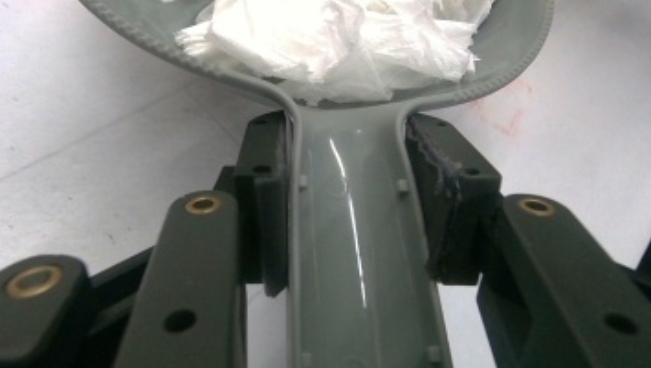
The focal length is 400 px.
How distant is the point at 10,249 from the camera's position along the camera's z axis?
0.127 m

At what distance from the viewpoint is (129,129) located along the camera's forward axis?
0.518ft

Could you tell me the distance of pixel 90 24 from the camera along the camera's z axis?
178 millimetres

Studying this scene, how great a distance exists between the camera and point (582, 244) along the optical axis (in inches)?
2.61

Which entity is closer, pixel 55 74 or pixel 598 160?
pixel 55 74

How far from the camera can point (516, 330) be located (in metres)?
0.069

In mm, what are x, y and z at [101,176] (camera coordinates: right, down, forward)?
(-83, -3, 146)

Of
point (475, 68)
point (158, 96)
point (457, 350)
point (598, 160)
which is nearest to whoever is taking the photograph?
point (475, 68)

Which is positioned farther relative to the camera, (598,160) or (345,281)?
(598,160)

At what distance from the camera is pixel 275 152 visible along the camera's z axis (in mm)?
85

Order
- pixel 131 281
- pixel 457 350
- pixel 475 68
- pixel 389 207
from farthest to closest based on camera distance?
pixel 457 350
pixel 475 68
pixel 389 207
pixel 131 281

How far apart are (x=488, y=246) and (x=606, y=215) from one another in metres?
0.152

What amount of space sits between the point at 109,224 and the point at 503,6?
0.531ft

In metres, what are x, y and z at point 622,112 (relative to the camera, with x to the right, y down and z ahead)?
(0.174, -0.042, 0.233)

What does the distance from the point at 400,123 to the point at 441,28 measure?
0.039 metres

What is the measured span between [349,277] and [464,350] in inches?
3.51

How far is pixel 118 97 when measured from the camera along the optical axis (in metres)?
0.163

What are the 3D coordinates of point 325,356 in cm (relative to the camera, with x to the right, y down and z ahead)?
(0.0, 3.1, 7.2)

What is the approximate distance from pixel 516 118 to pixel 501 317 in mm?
165

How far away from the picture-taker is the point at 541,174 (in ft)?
0.642

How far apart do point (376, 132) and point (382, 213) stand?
22mm

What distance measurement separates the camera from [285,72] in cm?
10.3

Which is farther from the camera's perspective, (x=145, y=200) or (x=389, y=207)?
(x=145, y=200)
